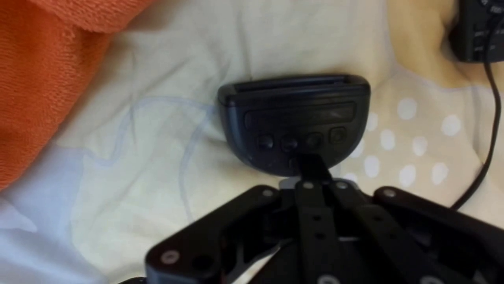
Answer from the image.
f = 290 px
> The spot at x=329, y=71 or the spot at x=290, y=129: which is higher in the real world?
The spot at x=290, y=129.
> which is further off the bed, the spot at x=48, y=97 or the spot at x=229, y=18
The spot at x=48, y=97.
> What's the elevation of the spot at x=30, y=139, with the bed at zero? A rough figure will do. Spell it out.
Two centimetres.
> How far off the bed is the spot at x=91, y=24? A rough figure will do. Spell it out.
Four centimetres.
